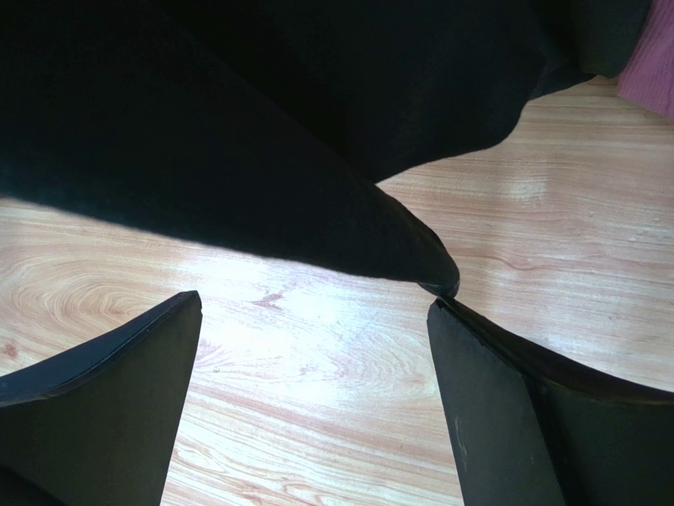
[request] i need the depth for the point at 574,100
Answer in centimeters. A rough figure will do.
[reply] It's roughly 26 cm from the lens.
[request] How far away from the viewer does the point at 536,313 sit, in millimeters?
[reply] About 265 mm from the camera.
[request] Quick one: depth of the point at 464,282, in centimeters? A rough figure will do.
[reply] I'd estimate 28 cm.
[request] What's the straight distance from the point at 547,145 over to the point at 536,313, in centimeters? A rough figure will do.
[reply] Somewhere around 10 cm.
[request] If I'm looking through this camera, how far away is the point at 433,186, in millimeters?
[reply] Estimated at 279 mm.
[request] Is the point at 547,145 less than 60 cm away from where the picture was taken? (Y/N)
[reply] Y
